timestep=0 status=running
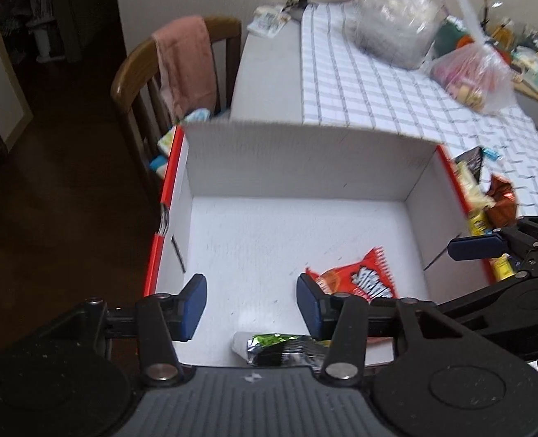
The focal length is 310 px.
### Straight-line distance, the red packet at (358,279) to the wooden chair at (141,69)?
0.561 meters

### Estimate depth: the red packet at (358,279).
0.282 meters

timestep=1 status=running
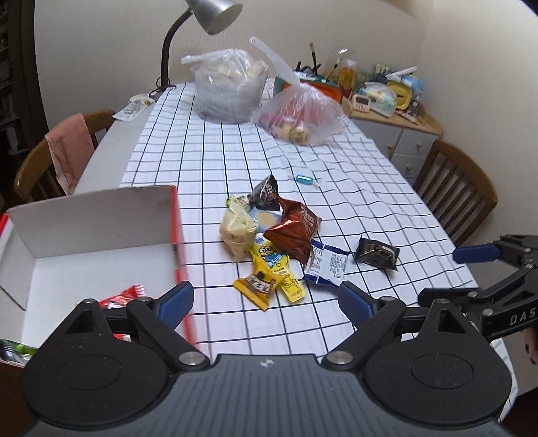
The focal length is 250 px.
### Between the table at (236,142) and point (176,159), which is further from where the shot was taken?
The table at (236,142)

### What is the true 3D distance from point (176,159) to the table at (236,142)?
0.163 meters

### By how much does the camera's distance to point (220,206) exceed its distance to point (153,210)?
0.123 meters

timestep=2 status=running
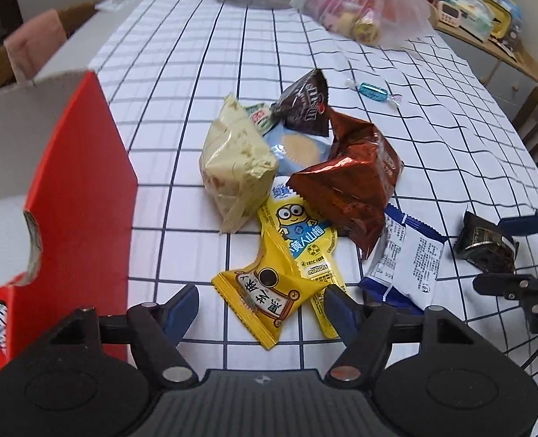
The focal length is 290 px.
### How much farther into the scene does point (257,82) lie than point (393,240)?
0.106 meters

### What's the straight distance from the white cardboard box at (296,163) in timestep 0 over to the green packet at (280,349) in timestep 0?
0.208 meters

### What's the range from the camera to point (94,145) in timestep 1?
0.679 meters

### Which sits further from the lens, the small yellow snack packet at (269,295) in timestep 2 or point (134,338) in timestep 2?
The small yellow snack packet at (269,295) in timestep 2

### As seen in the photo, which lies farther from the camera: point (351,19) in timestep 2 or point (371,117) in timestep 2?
Point (351,19) in timestep 2

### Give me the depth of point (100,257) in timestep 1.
0.319 meters

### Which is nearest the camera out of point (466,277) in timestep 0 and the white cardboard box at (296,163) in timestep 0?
Point (466,277) in timestep 0

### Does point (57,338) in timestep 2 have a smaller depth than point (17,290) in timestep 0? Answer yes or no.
Yes

